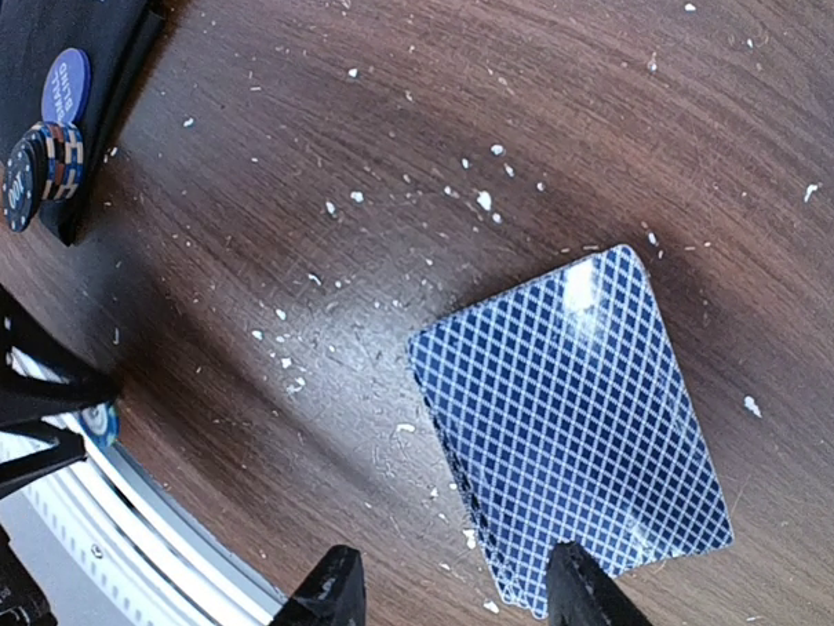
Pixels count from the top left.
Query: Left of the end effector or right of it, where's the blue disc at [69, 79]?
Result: left
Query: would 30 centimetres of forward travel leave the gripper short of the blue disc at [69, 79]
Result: No.
